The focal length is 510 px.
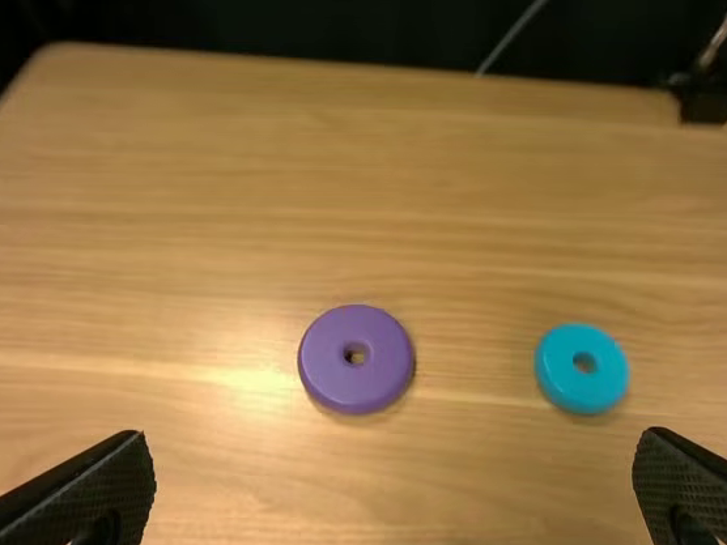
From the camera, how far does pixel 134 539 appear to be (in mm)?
77

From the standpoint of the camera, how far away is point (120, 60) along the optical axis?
1.791 ft

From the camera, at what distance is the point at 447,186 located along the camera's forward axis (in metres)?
0.45

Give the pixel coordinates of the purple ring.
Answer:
(355,360)

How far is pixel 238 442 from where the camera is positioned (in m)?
0.33

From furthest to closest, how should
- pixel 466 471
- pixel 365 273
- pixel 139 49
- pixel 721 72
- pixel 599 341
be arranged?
pixel 139 49, pixel 721 72, pixel 365 273, pixel 599 341, pixel 466 471

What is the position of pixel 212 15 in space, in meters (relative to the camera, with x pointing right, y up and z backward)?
(-0.160, 0.274, -0.556)

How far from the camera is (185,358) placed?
36.0cm

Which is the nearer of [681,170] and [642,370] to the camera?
[642,370]

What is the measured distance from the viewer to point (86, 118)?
498mm

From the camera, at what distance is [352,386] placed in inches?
12.87

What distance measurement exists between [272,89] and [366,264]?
232mm

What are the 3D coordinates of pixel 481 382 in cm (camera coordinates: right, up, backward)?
(8.2, -7.6, -34.7)

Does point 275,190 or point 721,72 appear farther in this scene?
point 721,72

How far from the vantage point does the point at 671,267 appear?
15.67 inches

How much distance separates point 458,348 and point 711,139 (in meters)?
0.35

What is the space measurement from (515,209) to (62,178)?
392 millimetres

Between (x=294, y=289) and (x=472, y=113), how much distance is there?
0.844 feet
